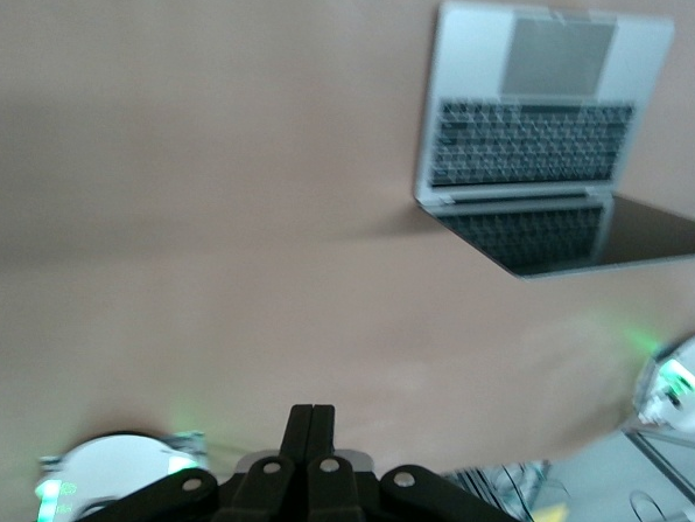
**Does the surface at column 230, row 60 sit beyond the 900 mm mark from the camera? (yes/no)**
no

**Please tell me the depth of the surface at column 75, row 99 as seen from the camera. Tell me briefly.**
Estimated at 397 mm.

**the depth at the surface at column 91, row 249? Tell me briefly.**
The depth is 464 mm.

**What distance is the surface at column 497, row 402 from the camera at? Tell me briefly.**
Depth: 794 mm.

